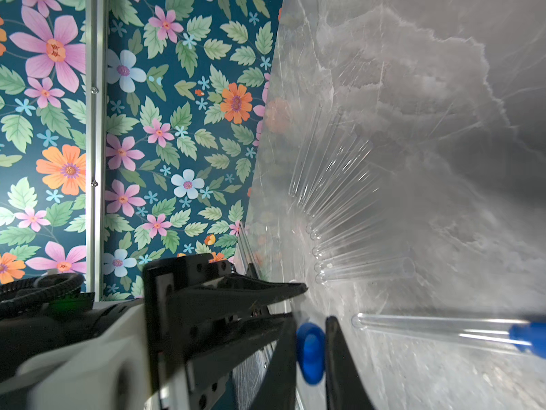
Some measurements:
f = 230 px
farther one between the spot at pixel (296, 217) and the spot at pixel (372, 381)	The spot at pixel (296, 217).
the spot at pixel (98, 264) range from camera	74.1 centimeters.
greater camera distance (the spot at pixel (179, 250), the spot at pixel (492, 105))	The spot at pixel (179, 250).
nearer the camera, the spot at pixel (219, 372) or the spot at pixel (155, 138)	The spot at pixel (219, 372).
